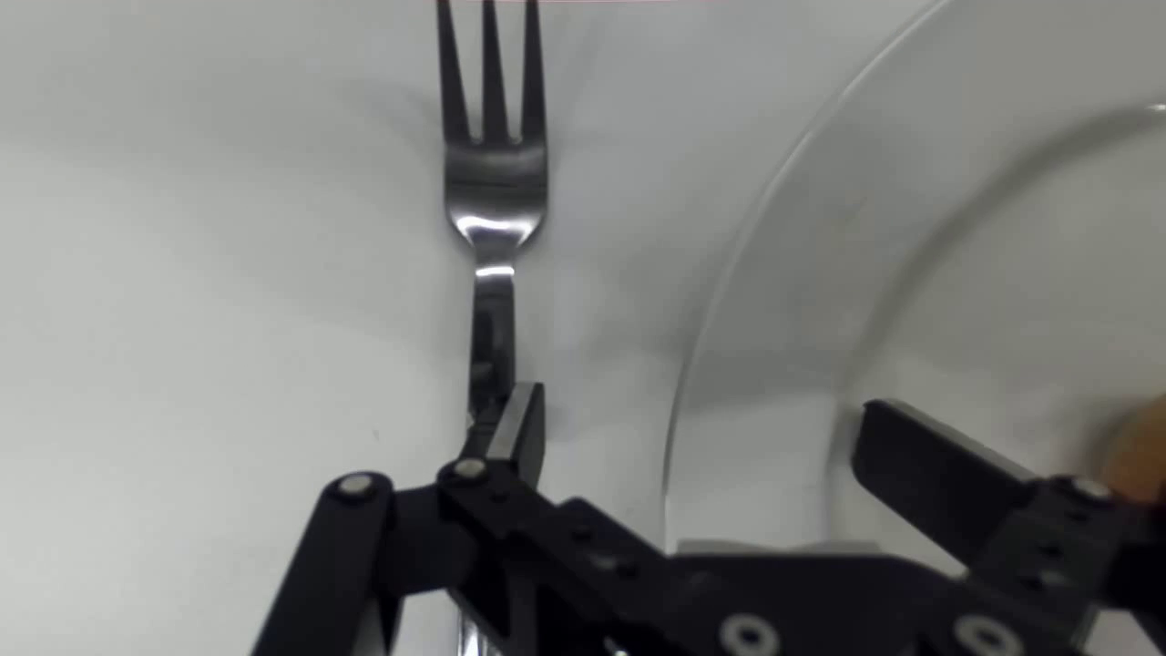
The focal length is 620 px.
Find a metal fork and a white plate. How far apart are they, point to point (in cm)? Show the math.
Metal fork: at (496, 165), depth ≈ 15.0 cm
White plate: at (941, 279), depth ≈ 15.8 cm
Offset in the image plane ≈ 11.5 cm
Depth offset = 15.8 − 15.0 = 0.8 cm
Total distance = √(offset in the image plane² + depth offset²) = √(11.5² + 0.8²) = 11.5 cm
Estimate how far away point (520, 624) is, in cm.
9.7
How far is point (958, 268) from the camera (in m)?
0.157
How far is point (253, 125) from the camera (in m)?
0.152
